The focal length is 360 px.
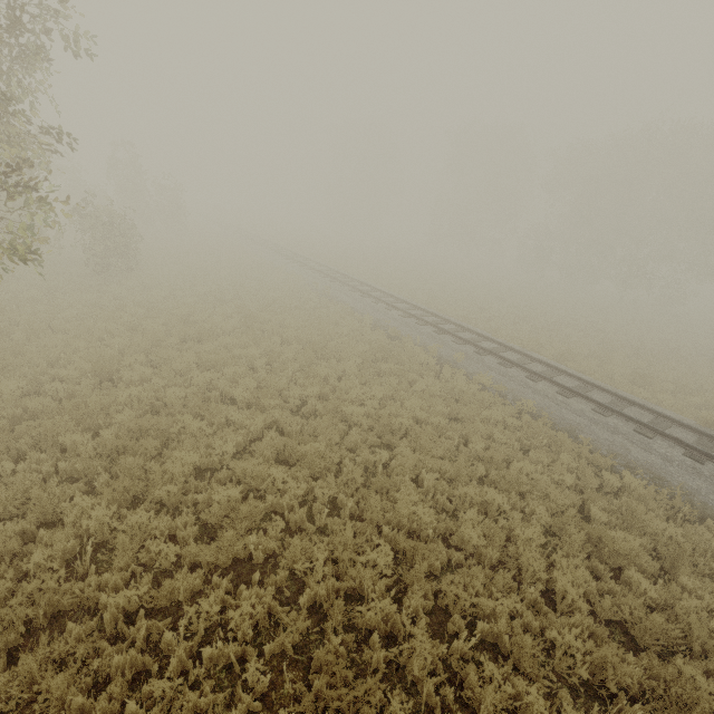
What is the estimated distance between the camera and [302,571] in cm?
594

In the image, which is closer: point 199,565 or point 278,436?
point 199,565

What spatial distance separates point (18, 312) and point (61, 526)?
1102cm

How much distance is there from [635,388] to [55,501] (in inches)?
737

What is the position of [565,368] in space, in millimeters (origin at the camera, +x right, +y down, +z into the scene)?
(9043, 509, 15516)

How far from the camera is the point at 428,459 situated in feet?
28.2

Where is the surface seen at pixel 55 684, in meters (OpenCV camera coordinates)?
(-3.23, 3.50, 3.82)

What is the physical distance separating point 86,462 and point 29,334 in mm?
7437

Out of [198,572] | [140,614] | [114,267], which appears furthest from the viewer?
[114,267]

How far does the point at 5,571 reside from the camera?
16.4ft

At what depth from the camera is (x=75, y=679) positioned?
4.29 metres

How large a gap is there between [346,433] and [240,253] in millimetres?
24884

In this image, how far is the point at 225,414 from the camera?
9070mm

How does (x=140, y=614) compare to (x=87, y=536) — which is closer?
(x=140, y=614)

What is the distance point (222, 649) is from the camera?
14.9ft

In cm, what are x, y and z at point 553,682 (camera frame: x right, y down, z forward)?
(277, 457, 502)

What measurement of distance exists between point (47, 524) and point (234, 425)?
3.88m

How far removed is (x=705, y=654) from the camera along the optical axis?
18.7ft

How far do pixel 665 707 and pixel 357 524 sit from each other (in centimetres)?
491

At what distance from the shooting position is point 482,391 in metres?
12.8

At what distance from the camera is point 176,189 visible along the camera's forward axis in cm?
3416

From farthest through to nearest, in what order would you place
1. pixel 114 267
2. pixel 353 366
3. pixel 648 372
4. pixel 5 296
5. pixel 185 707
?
pixel 114 267 > pixel 648 372 > pixel 5 296 > pixel 353 366 > pixel 185 707
